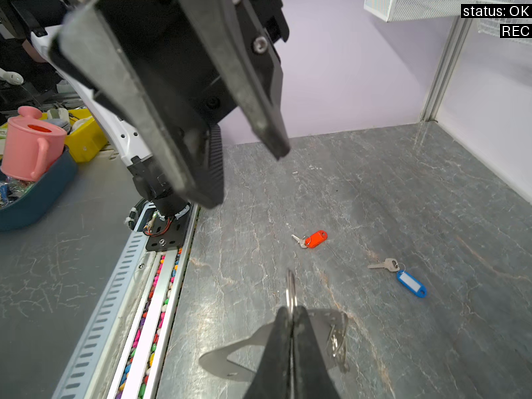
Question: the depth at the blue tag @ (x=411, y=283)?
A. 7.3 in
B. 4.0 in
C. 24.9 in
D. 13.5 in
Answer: D

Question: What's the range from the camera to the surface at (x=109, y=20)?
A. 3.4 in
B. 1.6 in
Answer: A

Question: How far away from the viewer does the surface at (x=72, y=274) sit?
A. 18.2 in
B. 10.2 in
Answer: A

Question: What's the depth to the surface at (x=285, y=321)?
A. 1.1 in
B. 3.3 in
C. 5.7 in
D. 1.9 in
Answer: B

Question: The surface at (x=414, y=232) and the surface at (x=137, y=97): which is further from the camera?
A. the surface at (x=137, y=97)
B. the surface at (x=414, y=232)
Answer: B

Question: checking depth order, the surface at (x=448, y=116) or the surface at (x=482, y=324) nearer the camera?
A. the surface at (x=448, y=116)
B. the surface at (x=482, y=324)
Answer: B

